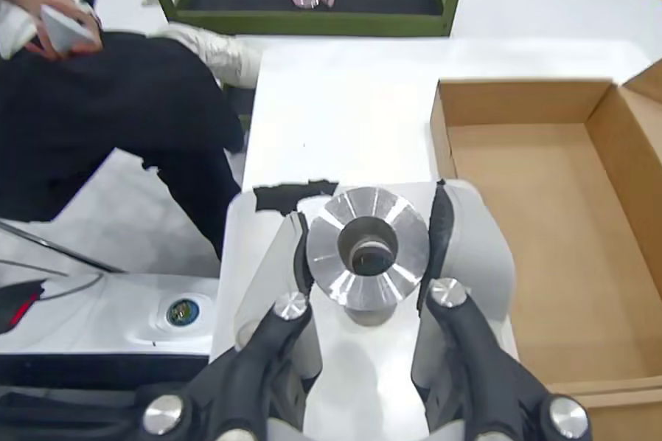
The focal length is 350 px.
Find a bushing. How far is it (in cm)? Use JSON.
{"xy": [335, 257], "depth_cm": 10.7}
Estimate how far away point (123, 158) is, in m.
1.086
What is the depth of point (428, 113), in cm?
45.6
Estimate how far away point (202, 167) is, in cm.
57.5
